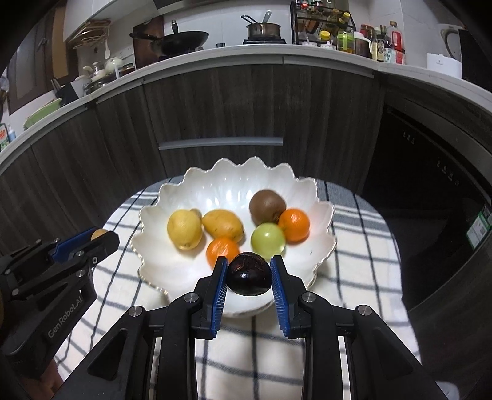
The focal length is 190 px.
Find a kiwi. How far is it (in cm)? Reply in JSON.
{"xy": [267, 206], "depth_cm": 28.1}
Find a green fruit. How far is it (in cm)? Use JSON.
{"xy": [267, 239], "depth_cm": 24.3}
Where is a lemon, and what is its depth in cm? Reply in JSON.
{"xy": [184, 229], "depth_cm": 25.5}
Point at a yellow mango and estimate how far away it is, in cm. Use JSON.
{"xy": [223, 225], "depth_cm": 27.2}
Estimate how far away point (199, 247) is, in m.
0.286
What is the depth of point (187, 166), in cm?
88.7
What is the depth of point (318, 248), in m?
0.231
